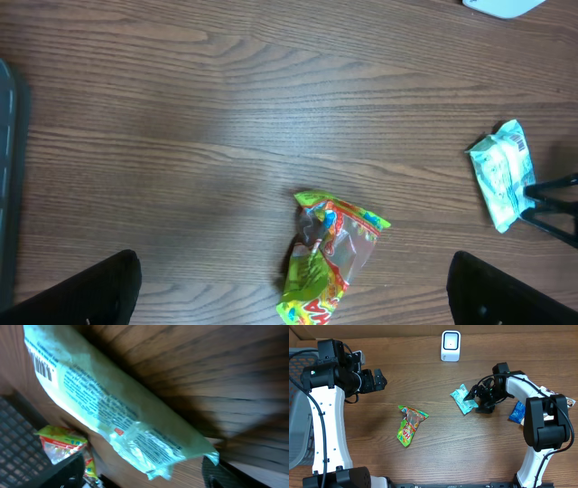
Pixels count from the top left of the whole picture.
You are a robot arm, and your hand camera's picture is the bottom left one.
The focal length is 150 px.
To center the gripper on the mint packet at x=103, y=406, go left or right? left
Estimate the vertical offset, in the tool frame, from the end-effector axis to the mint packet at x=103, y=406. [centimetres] up 4.0 cm
